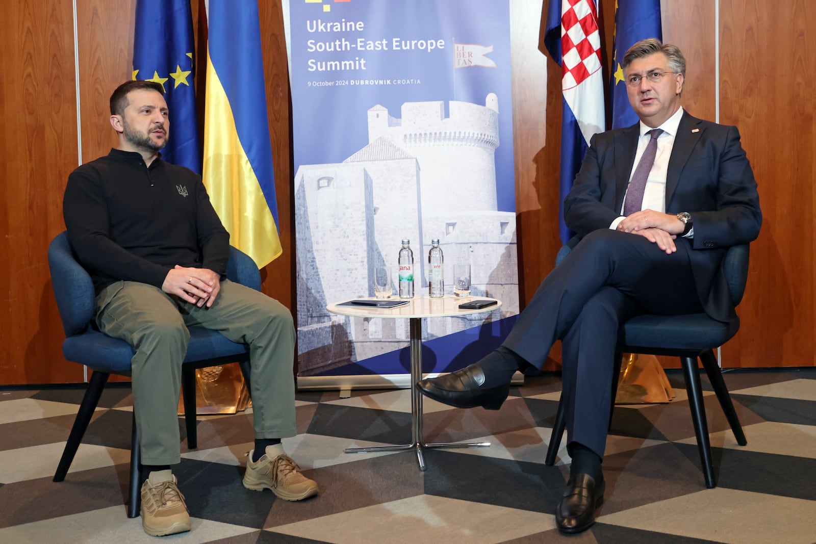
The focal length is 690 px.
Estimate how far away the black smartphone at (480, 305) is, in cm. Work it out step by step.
Edge pixels: (459, 304), (496, 304)
Actual size across the view: about 13.2 cm
Size in pixels = 496 - 459 = 37 px
Depth = focal length * actual size / size in pixels = 690 * 13.2 / 37 = 246.2 cm
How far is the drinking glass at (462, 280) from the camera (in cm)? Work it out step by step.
Edge pixels: (462, 264), (462, 296)
Actual size across the view: about 13.2 cm
Size in pixels = 296 - 264 = 32 px
Depth = focal length * actual size / size in pixels = 690 * 13.2 / 32 = 284.6 cm
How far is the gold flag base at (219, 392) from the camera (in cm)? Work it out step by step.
Edge pixels: (178, 403), (250, 403)
Actual size across the view: about 34.1 cm
Size in pixels = 250 - 178 = 72 px
Depth = focal length * actual size / size in pixels = 690 * 34.1 / 72 = 326.8 cm
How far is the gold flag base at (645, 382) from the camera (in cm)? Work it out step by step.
Edge pixels: (617, 394), (674, 394)
Actual size across the view: about 27.0 cm
Size in pixels = 674 - 617 = 57 px
Depth = focal length * actual size / size in pixels = 690 * 27.0 / 57 = 326.8 cm
